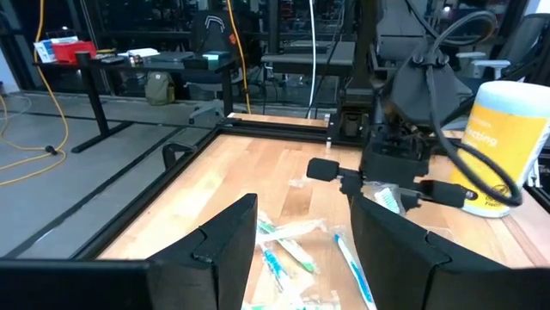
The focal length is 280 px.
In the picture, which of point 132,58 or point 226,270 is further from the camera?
point 132,58

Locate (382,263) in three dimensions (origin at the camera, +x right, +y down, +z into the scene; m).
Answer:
(0.030, 0.030, 0.080)

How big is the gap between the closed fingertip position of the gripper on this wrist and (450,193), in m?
0.292

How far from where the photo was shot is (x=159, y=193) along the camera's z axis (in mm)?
546

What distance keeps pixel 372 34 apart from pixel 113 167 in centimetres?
238.0

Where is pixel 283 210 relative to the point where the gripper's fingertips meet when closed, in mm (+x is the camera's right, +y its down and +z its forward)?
(0, 76, 397)

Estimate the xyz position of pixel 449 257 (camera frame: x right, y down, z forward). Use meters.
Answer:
(0.038, 0.022, 0.061)

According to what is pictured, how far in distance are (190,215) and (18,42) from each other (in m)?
5.333

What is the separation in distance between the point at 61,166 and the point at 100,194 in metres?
0.687

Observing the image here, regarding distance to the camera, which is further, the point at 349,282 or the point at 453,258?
the point at 349,282

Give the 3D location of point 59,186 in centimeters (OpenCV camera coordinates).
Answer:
(-164.6, 21.6, 207.8)

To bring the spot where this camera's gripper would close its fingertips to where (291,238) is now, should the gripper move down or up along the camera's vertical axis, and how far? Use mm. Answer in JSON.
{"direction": "down", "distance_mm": 109}

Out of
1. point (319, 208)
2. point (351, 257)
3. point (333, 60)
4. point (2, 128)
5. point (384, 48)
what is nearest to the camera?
point (384, 48)

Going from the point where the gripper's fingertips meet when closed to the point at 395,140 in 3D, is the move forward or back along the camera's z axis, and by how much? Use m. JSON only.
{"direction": "forward", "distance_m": 0.219}

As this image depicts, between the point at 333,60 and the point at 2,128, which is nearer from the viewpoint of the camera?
the point at 333,60

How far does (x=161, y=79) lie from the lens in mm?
3473

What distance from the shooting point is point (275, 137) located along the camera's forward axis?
776mm

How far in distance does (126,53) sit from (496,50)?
3736 mm

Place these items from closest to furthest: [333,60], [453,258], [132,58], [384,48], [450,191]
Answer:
[453,258], [450,191], [384,48], [333,60], [132,58]

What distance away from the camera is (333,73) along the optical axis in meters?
1.079

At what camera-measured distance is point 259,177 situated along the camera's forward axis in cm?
60.4

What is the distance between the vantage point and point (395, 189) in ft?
1.014

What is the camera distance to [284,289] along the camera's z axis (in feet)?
1.187

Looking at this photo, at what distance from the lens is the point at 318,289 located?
0.363 m

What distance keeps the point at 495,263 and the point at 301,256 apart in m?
0.367

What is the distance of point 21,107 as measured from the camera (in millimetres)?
3679

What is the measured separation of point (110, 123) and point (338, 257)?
11.348ft
